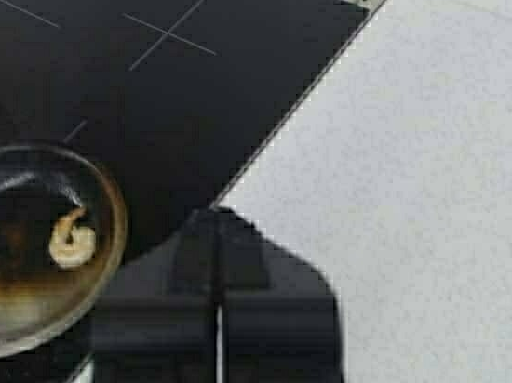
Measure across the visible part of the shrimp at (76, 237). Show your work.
Physical span ~ 3.9 cm
Edge pixels: (49, 249), (93, 231)
Span in the image = sqrt((93 - 49)**2 + (249 - 231)**2) = 48 px
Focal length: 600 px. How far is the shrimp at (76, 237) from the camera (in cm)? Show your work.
Distance from the camera = focal length * physical span / span in the image = 600 * 3.9 / 48 = 48.8 cm
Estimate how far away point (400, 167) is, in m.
0.542
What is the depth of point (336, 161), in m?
0.551
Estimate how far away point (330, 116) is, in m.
0.578
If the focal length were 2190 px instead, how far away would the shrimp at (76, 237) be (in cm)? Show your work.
Distance from the camera = focal length * physical span / span in the image = 2190 * 3.9 / 48 = 177.9 cm
